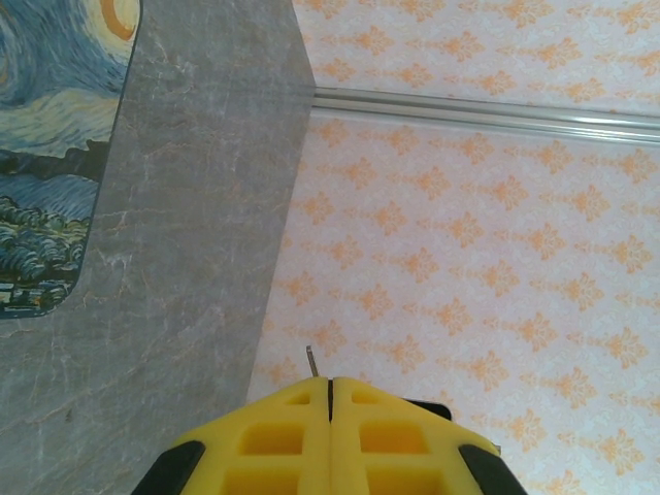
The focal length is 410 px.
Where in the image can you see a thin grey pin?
(309, 357)

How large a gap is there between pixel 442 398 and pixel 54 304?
0.583 m

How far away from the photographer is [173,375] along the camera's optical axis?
37.5cm

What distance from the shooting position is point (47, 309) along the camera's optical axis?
0.135 metres

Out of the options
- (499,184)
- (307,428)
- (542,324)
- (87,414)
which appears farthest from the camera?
(499,184)

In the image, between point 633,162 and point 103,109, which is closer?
point 103,109

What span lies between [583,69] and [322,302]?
1.658 feet

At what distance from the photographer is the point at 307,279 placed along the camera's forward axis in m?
0.679

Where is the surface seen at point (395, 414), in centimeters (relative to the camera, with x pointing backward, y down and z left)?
(-7.3, 3.0, -1.3)

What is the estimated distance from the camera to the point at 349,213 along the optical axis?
0.693m

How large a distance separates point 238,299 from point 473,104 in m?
0.493

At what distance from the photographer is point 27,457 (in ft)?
0.748

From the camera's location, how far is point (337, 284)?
67.1 centimetres

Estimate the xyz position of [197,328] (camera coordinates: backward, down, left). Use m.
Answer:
(-0.406, 0.080, 0.128)

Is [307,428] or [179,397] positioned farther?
[179,397]

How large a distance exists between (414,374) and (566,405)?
0.219 metres

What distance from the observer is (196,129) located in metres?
0.344

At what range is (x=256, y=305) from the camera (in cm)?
56.8
